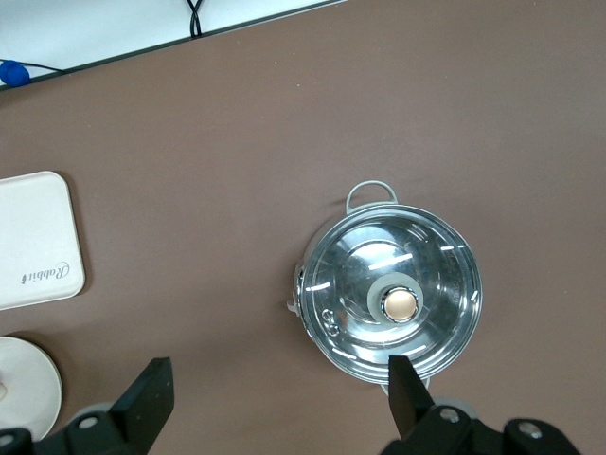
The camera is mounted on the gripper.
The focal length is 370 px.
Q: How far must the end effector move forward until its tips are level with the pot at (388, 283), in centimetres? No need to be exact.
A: ~28 cm
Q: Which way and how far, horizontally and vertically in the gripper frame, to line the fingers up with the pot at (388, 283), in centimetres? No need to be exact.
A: 12 cm to the right / 4 cm down
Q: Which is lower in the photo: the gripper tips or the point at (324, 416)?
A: the point at (324, 416)
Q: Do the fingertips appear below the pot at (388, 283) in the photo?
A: yes
